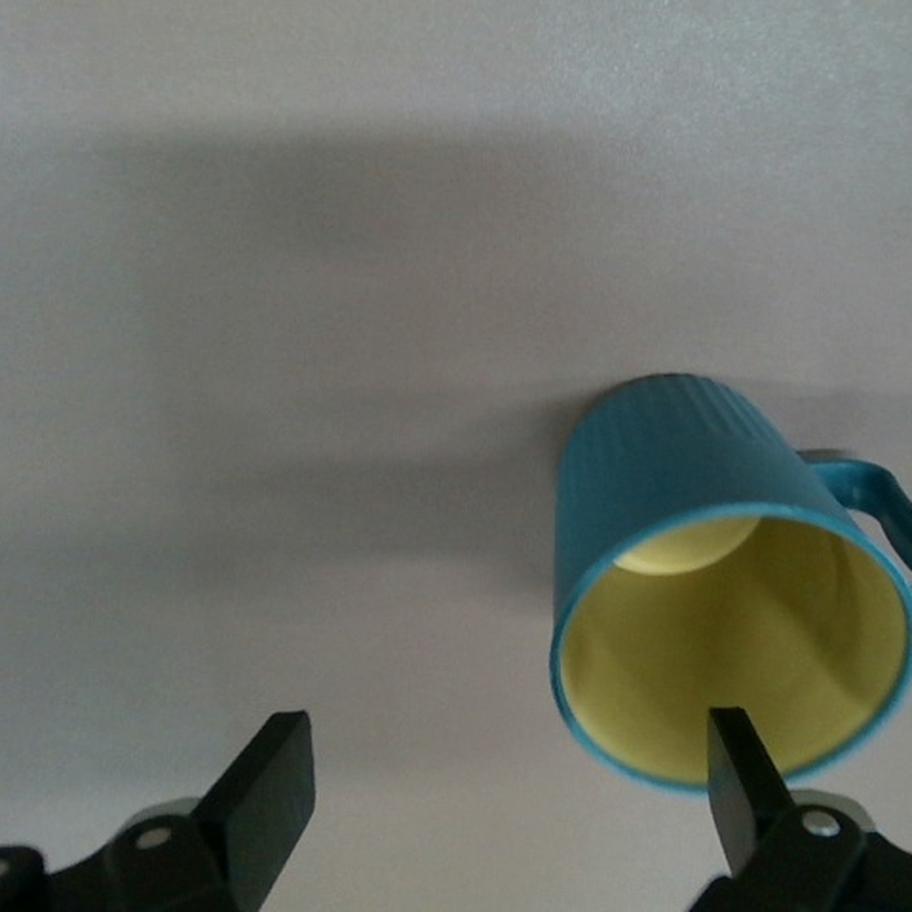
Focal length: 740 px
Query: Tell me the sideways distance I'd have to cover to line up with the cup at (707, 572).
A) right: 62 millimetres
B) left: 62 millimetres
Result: A
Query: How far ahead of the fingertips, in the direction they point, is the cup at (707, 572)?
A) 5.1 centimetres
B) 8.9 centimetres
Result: B
